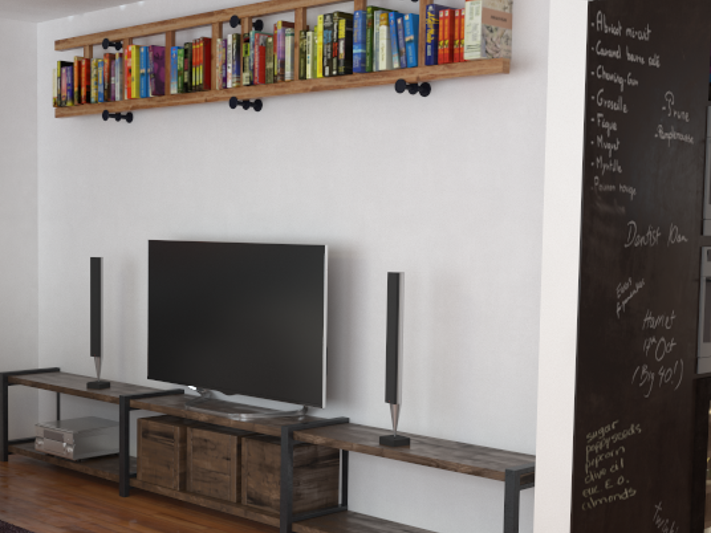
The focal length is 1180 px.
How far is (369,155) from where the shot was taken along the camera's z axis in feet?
16.7

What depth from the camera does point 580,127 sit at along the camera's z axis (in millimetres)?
3763

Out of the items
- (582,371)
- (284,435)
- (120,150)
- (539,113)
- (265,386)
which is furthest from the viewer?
(120,150)

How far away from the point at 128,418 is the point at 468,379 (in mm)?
1862

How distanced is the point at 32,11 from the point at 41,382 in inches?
80.3

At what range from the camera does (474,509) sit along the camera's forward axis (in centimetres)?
473

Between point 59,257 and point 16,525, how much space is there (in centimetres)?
202

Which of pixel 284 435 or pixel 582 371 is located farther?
pixel 284 435

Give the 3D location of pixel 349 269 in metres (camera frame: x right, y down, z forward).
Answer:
(-0.03, 0.02, 5.17)

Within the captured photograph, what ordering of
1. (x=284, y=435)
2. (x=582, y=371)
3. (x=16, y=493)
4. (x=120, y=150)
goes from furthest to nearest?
(x=120, y=150) → (x=16, y=493) → (x=284, y=435) → (x=582, y=371)

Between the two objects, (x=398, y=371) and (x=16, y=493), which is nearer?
(x=398, y=371)

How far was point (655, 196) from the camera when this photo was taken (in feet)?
13.4

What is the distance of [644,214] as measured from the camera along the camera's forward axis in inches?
159

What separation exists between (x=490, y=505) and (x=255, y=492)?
1.10m

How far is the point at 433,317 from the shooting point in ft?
15.9

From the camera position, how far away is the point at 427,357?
4.88 metres

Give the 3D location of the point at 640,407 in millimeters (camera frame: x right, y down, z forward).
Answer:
(970, 485, 4077)

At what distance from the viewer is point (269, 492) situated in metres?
5.11

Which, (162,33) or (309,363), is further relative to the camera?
(162,33)

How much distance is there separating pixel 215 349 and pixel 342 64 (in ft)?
4.85

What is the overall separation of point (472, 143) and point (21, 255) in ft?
10.5

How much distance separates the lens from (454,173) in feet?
15.7

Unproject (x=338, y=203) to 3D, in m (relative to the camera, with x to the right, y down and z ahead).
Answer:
(-0.08, -0.28, 5.21)
